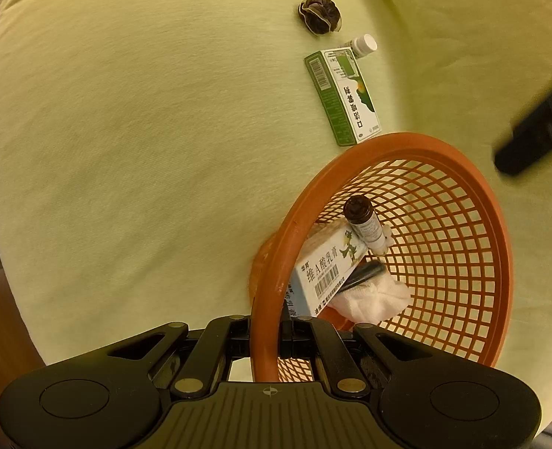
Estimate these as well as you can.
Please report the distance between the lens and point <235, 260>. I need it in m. 0.238 m
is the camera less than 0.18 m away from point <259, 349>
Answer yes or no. yes
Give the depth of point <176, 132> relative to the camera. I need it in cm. 19.4 cm
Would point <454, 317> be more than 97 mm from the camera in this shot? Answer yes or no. yes
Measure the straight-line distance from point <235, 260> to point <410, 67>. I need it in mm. 373 mm
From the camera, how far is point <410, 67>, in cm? 33.3 cm
